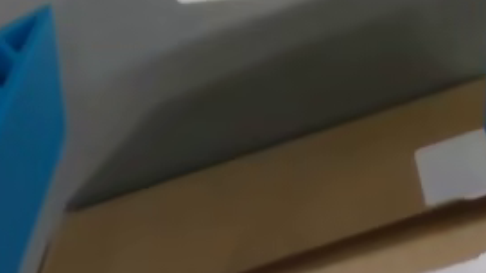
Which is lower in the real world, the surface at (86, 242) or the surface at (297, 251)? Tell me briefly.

Of the surface at (86, 242) and the surface at (297, 251), the surface at (86, 242) is lower.

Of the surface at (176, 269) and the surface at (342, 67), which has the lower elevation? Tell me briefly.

The one that's lower is the surface at (342, 67).

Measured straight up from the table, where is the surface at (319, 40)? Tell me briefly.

Relative to the table, the height of the surface at (319, 40) is 0.0 cm.

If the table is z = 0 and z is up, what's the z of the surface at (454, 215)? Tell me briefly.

Relative to the table, the height of the surface at (454, 215) is 5.9 cm.

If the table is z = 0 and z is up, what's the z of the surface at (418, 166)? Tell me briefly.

The surface at (418, 166) is 3.9 cm above the table.

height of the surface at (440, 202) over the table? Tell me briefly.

Measured up from the table, the surface at (440, 202) is at 5.8 cm.

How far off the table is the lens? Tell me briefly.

The camera is 26.7 cm above the table.

